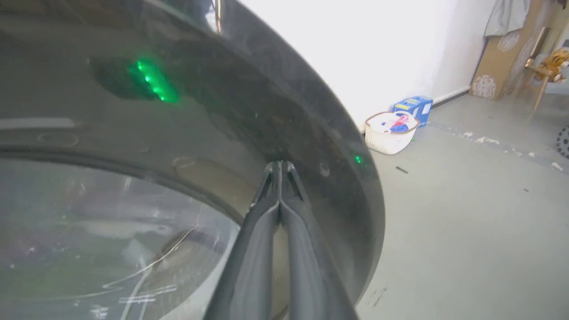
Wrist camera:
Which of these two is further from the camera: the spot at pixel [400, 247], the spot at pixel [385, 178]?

spot at pixel [385, 178]

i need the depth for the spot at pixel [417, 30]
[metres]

1.17

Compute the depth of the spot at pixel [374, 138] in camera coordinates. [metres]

1.31

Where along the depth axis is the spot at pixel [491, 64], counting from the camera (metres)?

1.86

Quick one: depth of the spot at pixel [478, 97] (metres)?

2.07

